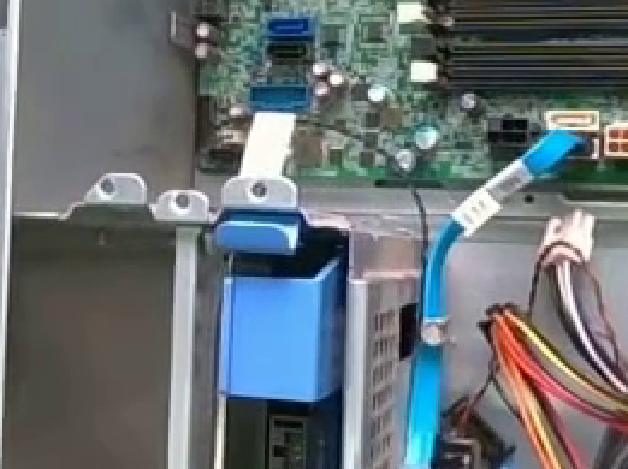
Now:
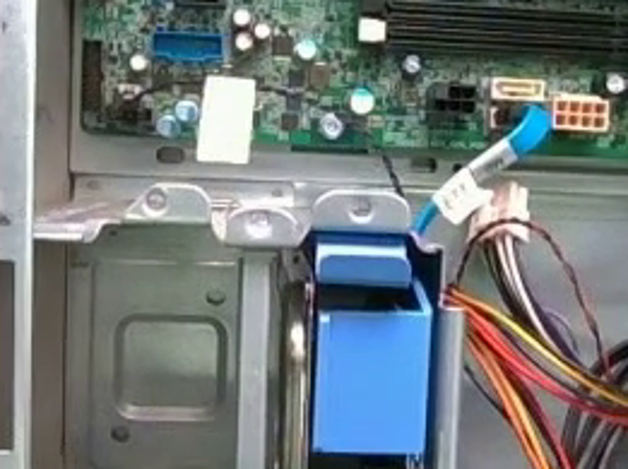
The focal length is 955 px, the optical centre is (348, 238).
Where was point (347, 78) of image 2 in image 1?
[418, 118]
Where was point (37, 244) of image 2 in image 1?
[16, 220]
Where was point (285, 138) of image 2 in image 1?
[363, 173]
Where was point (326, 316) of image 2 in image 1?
[230, 280]
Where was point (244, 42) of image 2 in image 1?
[321, 89]
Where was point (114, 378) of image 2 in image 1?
hidden
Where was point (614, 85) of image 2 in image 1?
out of view
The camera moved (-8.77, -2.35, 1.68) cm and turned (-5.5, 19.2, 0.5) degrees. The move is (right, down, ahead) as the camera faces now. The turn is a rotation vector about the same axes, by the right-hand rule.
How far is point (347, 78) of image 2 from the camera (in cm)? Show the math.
Same point in image 1: (418, 118)
Lens distortion: small
Without the rotation = (418, 118) rotated by (5.5, -19.2, -0.5) degrees = (89, 18)
Parallax in x = 89 - 347 = -258 px
Pixels from centre = 89 - 348 = -259 px
Depth = (focal length * move right - pixels from centre * move ahead) / parallax = (955 * (-8.77) - (-259) * 1.68) / (-258) = (-8375.35 - (-435.12)) / (-258) = -7940.23 / (-258) = 30.8 cm
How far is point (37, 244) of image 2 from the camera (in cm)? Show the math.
Same point in image 1: (16, 220)
Lens distortion: small
Without the rotation = (16, 220) rotated by (5.5, -19.2, -0.5) degrees = (-413, 119)
Parallax in x = -413 - 37 = -450 px
Pixels from centre = -413 - 348 = -761 px
Depth = (focal length * move right - pixels from centre * move ahead) / parallax = (955 * (-8.77) - (-761) * 1.68) / (-450) = (-8375.35 - (-1278.48)) / (-450) = -7096.87 / (-450) = 15.8 cm
